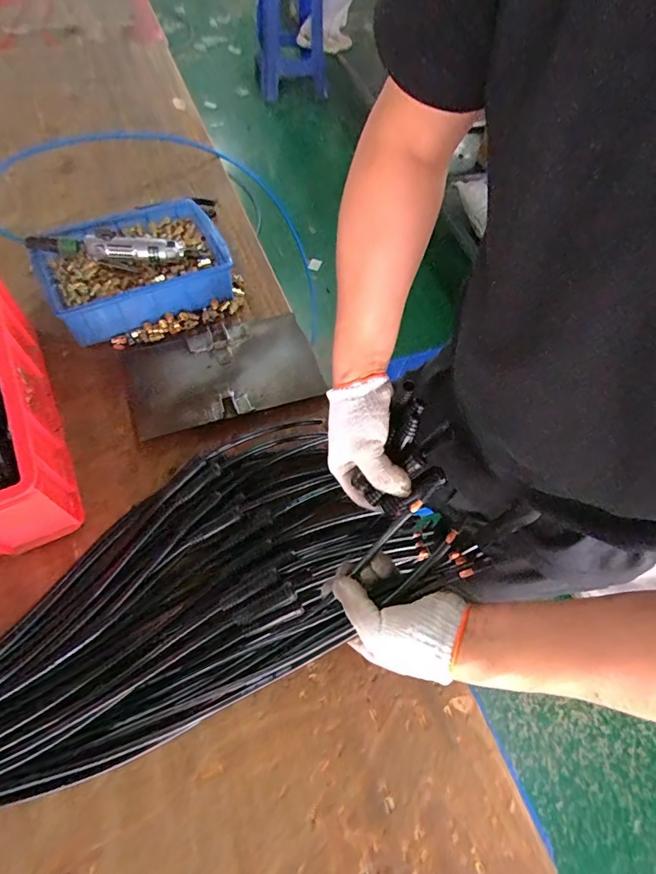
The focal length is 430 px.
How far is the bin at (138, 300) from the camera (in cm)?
75.3
